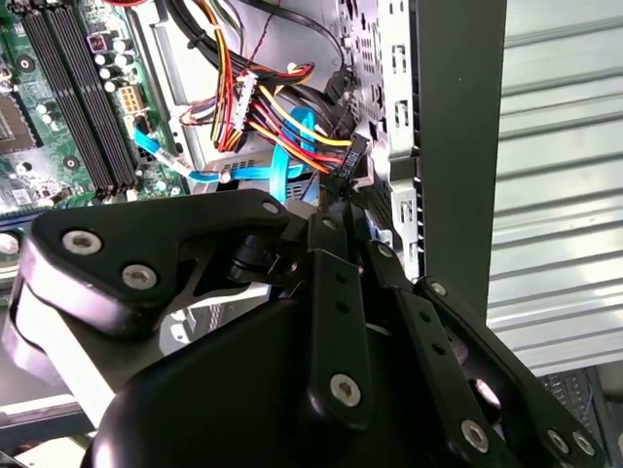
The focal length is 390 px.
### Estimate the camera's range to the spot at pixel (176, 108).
306 mm

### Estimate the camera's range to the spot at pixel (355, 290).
92 mm

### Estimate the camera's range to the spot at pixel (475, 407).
74 mm

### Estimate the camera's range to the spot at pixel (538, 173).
379 mm

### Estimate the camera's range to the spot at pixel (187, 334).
227 mm

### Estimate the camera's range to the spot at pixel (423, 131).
170 mm

